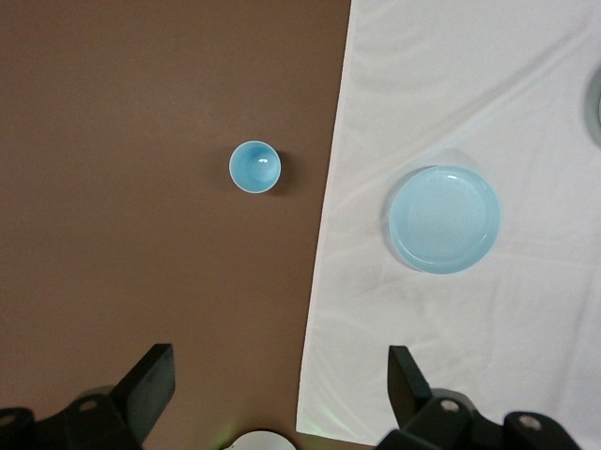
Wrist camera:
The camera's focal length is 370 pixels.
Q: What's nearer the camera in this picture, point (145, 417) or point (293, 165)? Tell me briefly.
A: Point (145, 417) is closer.
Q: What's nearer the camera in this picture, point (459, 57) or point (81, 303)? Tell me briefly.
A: Point (459, 57) is closer.
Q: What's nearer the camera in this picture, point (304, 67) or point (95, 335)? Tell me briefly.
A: Point (304, 67) is closer.
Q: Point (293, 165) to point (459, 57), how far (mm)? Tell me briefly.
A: Roughly 316 mm.
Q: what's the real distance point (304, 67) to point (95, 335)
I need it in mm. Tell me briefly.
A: 618 mm or so.
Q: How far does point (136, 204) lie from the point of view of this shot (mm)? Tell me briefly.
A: The camera is 637 mm from point (136, 204).
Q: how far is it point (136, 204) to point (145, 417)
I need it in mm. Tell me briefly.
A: I'd say 574 mm.
